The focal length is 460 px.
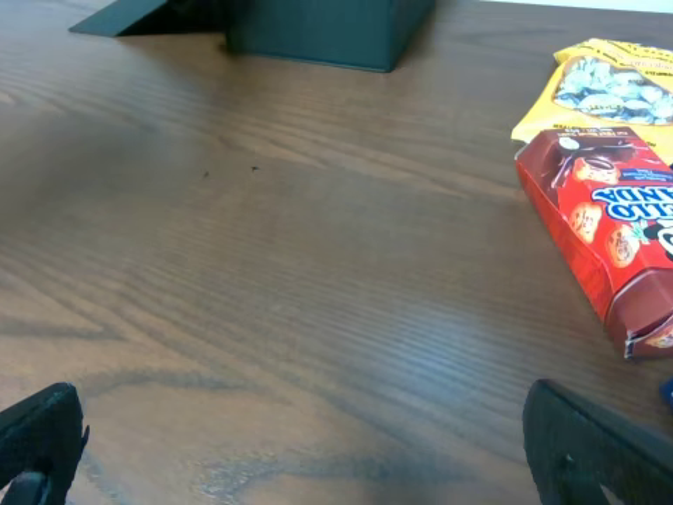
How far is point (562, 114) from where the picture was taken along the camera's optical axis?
0.336 meters

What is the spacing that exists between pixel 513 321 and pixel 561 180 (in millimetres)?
87

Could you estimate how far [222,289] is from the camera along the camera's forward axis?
27.5cm

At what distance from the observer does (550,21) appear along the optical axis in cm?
49.8

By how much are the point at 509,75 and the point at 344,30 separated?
157 mm

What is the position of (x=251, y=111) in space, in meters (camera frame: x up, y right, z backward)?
(0.127, -0.077, -0.403)

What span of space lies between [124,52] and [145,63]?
46mm

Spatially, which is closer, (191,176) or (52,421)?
(52,421)

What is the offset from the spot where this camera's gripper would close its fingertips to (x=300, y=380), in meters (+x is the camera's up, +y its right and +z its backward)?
(-0.032, -0.010, -0.141)

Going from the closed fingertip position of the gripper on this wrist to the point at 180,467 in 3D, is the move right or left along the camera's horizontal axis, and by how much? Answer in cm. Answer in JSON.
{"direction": "left", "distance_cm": 6.5}

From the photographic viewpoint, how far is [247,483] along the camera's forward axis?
20.3 cm

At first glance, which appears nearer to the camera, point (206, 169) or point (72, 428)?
point (72, 428)

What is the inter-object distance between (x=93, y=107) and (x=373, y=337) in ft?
1.179

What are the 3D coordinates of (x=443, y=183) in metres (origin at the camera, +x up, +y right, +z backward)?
(0.050, 0.076, -0.333)

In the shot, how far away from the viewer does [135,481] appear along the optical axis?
203mm

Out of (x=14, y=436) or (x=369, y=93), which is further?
(x=369, y=93)

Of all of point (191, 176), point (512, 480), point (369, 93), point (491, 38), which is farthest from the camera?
point (491, 38)

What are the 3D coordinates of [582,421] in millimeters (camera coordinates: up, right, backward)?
(-29, 41, -81)

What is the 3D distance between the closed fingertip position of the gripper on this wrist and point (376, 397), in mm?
143

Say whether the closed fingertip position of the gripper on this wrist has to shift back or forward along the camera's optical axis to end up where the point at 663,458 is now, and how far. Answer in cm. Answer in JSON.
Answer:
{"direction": "back", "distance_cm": 2.8}

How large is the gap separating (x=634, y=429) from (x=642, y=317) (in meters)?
0.171

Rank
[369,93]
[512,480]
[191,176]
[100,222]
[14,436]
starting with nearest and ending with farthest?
[14,436], [512,480], [100,222], [191,176], [369,93]

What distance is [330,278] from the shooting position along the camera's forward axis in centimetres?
27.8

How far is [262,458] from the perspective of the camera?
211mm

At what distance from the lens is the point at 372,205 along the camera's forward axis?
319 mm

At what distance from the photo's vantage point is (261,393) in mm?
231

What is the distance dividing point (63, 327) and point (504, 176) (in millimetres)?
309
